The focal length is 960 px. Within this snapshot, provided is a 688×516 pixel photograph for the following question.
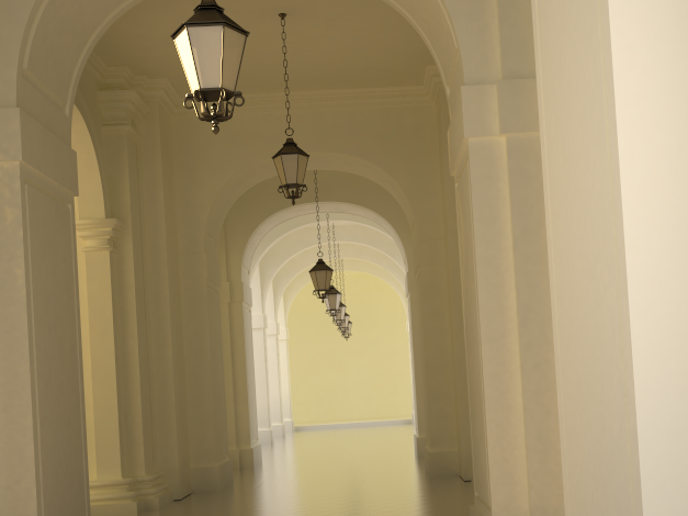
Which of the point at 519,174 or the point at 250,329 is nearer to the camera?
the point at 519,174

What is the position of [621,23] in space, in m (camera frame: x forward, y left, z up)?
(3.34, -0.96, 0.80)

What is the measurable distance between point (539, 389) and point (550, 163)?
11.2 ft

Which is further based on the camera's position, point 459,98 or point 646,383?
point 459,98

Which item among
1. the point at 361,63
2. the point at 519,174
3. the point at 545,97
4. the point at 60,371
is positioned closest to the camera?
the point at 545,97

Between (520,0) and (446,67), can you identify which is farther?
(446,67)

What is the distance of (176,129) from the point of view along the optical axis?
16757 mm

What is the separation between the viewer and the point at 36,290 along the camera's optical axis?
811 centimetres

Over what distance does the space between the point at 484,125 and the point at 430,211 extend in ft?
28.1

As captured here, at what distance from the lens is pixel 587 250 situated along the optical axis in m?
3.80

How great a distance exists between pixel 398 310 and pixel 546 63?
127 feet

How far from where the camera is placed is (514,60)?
25.8 ft

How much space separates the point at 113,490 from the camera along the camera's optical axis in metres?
13.8

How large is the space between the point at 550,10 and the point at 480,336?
3.81 metres

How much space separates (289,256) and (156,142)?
47.9ft

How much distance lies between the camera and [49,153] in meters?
8.67

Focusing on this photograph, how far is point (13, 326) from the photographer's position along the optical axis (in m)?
7.82

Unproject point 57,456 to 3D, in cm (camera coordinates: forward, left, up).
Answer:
(822, 242, -169)

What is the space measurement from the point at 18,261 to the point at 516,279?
3970mm

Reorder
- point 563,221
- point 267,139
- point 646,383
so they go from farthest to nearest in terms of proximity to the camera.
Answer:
point 267,139, point 563,221, point 646,383

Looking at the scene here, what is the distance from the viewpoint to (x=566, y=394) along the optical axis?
4.33 metres

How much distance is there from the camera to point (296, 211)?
2176cm

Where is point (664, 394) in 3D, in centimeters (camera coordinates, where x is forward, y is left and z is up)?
(317, -109, -46)
